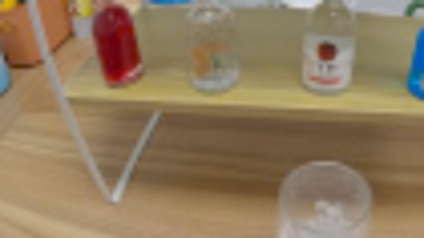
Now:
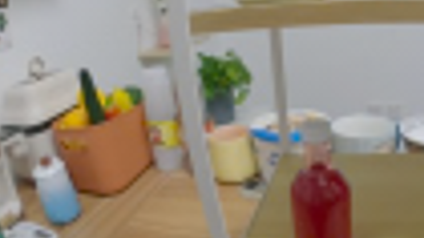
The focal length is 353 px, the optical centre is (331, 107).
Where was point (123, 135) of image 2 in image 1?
[45, 11]
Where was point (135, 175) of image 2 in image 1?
[55, 45]
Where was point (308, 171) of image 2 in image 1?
[102, 10]
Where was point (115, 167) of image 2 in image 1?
[38, 40]
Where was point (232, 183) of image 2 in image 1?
hidden
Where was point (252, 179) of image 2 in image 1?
hidden
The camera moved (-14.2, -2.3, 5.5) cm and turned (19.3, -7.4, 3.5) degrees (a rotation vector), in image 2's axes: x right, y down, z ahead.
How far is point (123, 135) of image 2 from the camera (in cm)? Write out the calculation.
Match in image 1: (45, 11)
Lens distortion: too large to triangulate
Depth ≈ 59.2 cm
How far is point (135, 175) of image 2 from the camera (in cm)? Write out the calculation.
Match in image 1: (55, 45)
Lens distortion: too large to triangulate
Depth ≈ 64.1 cm
